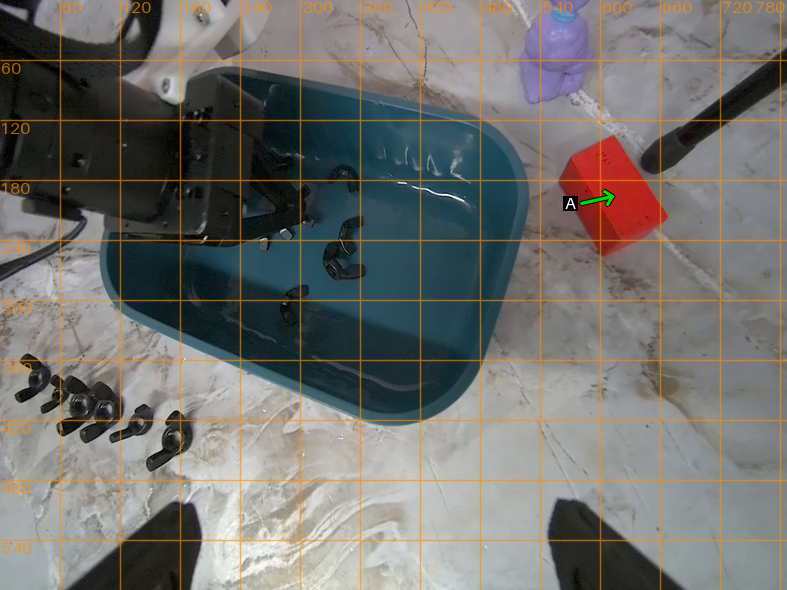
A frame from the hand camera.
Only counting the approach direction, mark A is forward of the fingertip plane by 0.162 meters.
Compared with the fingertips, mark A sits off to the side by 0.137 meters to the right.
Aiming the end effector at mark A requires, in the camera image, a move up.
